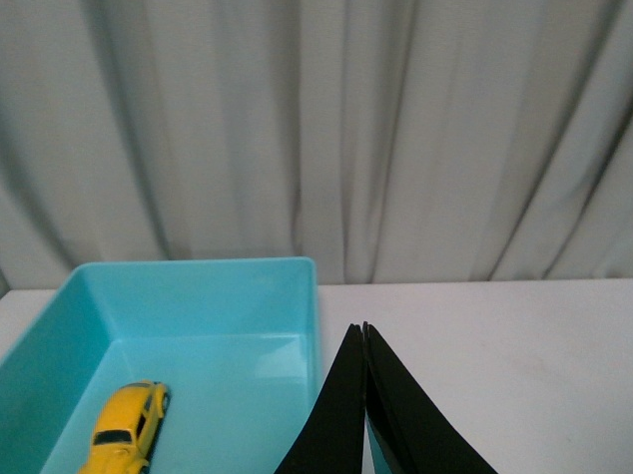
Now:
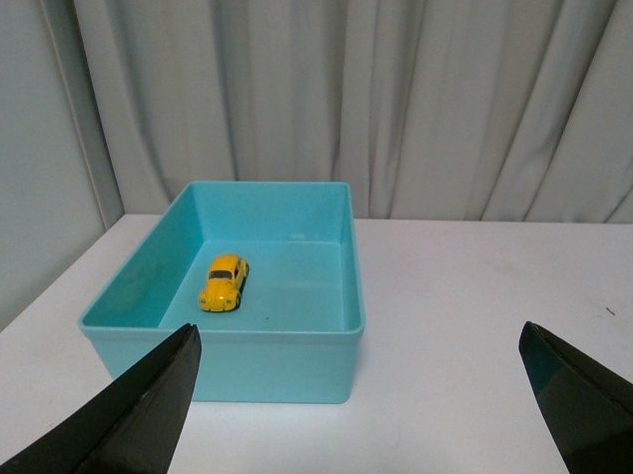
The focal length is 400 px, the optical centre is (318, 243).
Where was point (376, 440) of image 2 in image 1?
out of view
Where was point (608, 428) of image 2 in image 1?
on the gripper
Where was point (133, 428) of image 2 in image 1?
on the gripper
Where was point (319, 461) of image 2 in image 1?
out of view
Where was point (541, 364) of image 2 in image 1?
on the gripper
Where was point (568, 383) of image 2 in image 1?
on the gripper
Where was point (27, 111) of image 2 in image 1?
out of view
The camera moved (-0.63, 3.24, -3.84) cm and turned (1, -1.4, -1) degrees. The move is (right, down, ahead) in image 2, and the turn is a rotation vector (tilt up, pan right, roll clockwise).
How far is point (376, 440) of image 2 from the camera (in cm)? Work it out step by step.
Same point in image 1: out of view, so can't triangulate
Estimated depth ≈ 34.5 cm
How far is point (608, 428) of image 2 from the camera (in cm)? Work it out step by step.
Same point in image 1: it moves with the camera, so can't triangulate
Estimated depth ≈ 7.4 cm
